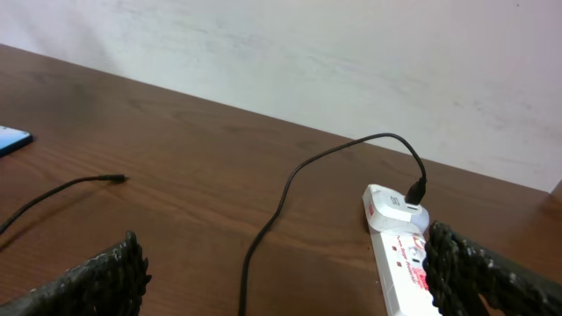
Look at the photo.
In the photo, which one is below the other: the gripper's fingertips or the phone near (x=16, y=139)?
the gripper's fingertips
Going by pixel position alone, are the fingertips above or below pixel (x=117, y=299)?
above
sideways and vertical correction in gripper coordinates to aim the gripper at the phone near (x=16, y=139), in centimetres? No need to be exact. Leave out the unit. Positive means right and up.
[-33, -6]
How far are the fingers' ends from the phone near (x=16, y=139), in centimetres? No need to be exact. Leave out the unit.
43
